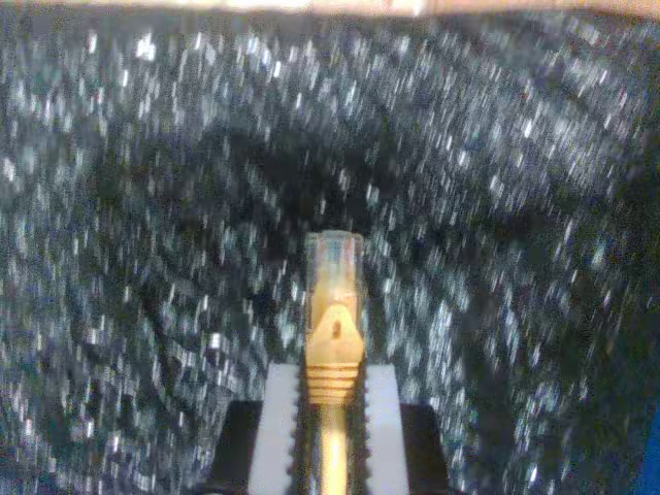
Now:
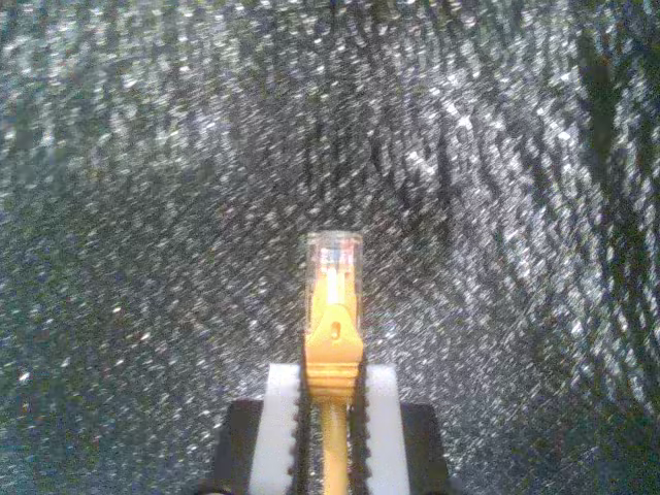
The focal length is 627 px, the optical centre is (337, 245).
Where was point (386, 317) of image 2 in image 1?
out of view
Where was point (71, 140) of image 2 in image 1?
out of view
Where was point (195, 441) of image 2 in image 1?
out of view
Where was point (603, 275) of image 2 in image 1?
out of view
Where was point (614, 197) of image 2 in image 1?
out of view
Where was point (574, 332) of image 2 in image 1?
out of view
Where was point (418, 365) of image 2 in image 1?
out of view
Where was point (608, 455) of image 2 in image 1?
out of view
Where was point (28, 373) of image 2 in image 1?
out of view
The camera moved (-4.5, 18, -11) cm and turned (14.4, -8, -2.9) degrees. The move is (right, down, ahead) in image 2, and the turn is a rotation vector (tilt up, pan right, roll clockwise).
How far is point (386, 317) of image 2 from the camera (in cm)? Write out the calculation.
In image 1: out of view, so can't triangulate
Depth ≈ 30.1 cm
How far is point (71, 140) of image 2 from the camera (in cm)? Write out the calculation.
In image 1: out of view, so can't triangulate
Depth ≈ 28.3 cm
